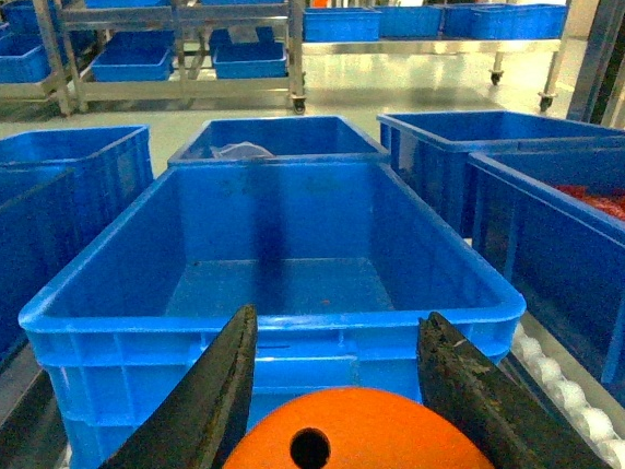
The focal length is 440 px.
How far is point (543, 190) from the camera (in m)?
0.51
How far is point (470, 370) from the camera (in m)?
0.08
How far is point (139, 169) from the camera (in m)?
1.02
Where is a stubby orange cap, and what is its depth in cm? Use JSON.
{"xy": [348, 431], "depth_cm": 6.4}
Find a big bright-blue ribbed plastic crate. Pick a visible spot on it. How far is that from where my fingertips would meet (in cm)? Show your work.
Where the fingertips would meet: pixel (322, 315), depth ≈ 10.1 cm
Big bright-blue ribbed plastic crate: pixel (276, 323), depth ≈ 26.9 cm
Ahead = object depth − fingertip depth = 26.9 − 10.1 = 16.8 cm
Right of the fingertips ≈ -1.3 cm
Down from the fingertips ≈ 4.3 cm
Total distance = √(ahead² + right² + down²) = √(16.8² + (-1.3)² + 4.3²) = 17.4 cm
